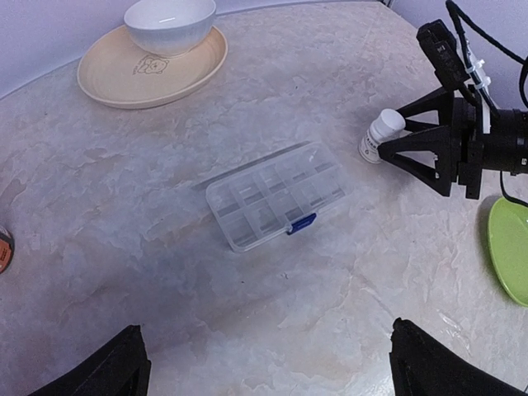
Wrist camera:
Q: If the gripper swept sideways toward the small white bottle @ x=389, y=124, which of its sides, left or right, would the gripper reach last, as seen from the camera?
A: right
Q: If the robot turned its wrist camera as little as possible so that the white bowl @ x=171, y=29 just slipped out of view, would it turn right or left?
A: right
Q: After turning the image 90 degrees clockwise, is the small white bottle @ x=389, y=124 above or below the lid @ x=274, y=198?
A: below
